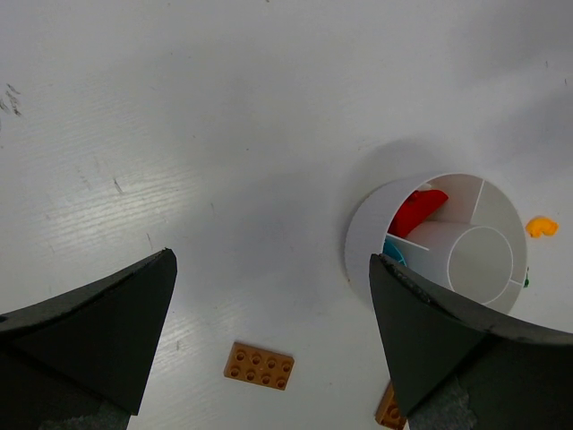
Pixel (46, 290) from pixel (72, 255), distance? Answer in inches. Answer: 1.4 inches
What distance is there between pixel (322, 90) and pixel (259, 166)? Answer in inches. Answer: 4.0 inches
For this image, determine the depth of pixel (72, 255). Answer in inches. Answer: 12.0 inches
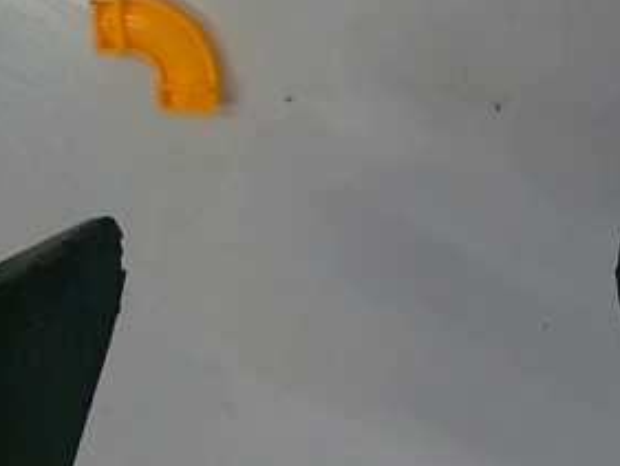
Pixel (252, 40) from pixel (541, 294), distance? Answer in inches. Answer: 4.5 inches
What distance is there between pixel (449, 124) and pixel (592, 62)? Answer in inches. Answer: 1.7 inches
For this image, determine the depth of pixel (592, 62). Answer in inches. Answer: 9.0 inches
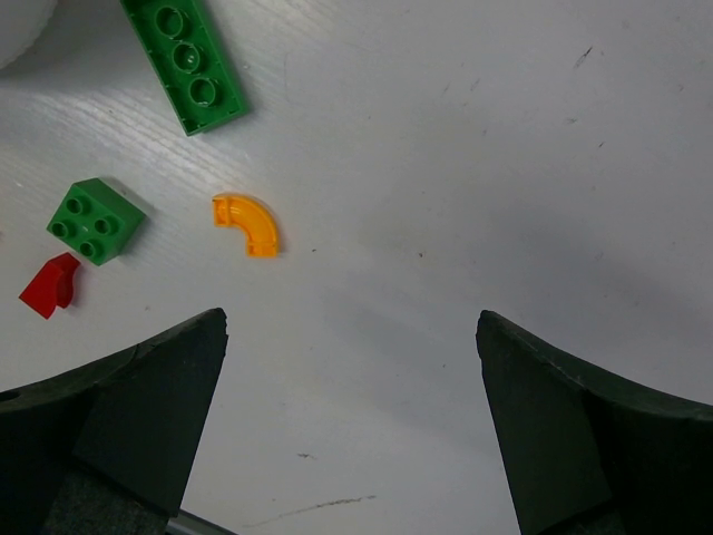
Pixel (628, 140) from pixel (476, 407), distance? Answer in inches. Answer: 6.8 inches
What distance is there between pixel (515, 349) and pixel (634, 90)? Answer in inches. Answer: 6.7 inches
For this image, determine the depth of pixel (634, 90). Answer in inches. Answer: 8.2 inches
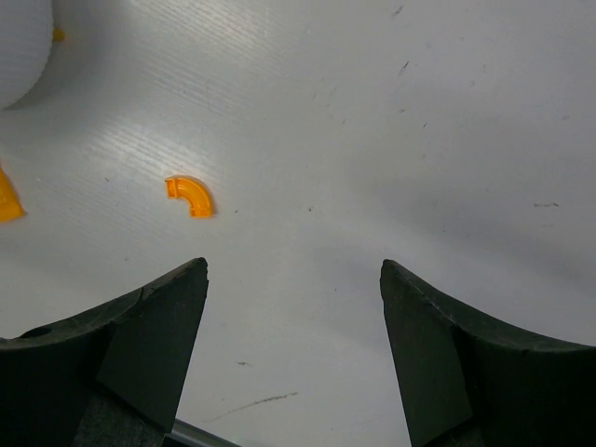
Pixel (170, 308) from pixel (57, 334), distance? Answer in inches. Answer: 1.5 inches
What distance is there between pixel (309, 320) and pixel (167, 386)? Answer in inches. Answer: 8.5 inches
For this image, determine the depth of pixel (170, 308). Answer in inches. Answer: 4.3 inches
